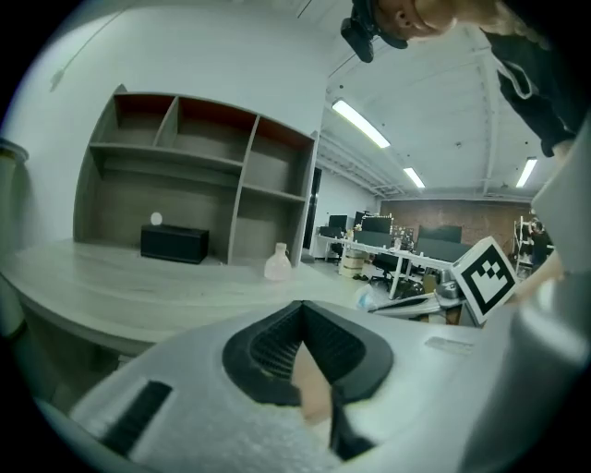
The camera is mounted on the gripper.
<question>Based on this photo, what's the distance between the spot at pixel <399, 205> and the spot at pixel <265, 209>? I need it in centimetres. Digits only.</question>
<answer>552.2</answer>
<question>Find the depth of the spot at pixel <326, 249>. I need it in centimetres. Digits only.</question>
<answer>400.5</answer>
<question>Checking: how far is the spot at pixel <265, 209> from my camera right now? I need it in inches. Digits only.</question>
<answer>23.2</answer>
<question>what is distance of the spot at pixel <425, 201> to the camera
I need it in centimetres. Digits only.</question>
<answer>362.7</answer>
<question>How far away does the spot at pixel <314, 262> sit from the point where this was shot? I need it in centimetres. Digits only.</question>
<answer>359.5</answer>
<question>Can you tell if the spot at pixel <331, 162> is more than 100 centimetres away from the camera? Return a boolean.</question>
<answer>True</answer>
